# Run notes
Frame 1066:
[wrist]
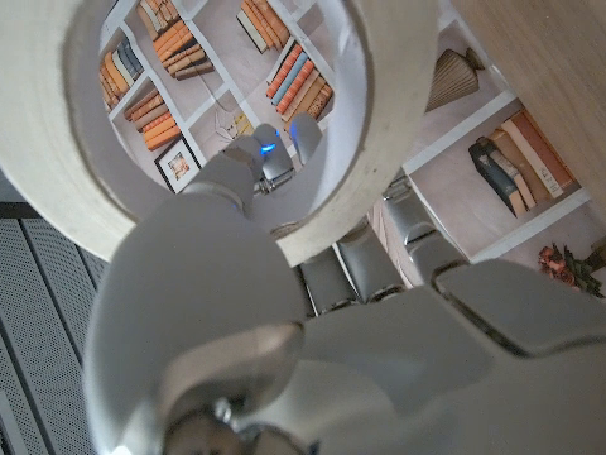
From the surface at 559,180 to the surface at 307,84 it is 413 mm.
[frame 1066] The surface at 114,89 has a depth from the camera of 662 mm.
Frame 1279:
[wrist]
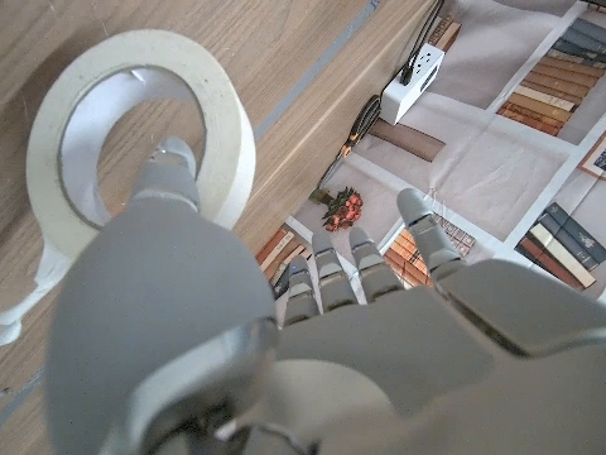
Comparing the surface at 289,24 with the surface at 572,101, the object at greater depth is the surface at 572,101.
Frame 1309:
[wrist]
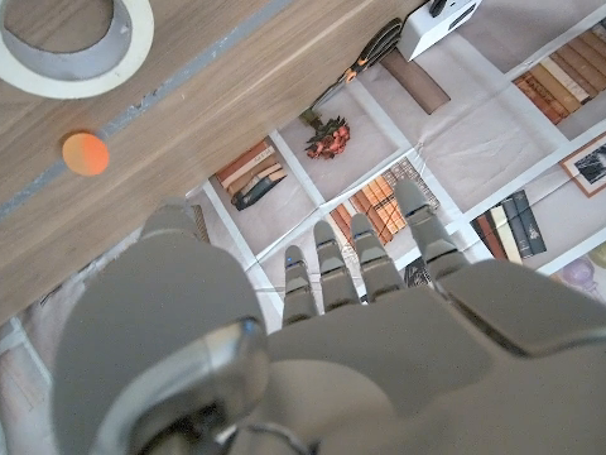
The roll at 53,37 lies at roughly 212 mm from the camera.
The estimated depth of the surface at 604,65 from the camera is 507 mm.
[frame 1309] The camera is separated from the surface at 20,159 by 274 mm.
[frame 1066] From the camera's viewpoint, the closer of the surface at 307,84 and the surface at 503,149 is the surface at 503,149.
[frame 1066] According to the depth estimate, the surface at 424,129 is 467 mm from the camera.
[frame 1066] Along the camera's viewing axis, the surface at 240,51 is 566 mm out.
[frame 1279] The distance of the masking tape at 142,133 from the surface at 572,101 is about 686 mm.
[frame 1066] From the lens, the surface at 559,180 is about 426 mm away.
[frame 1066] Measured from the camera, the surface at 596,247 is 414 mm away.
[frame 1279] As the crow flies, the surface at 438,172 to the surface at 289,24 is 377 mm.
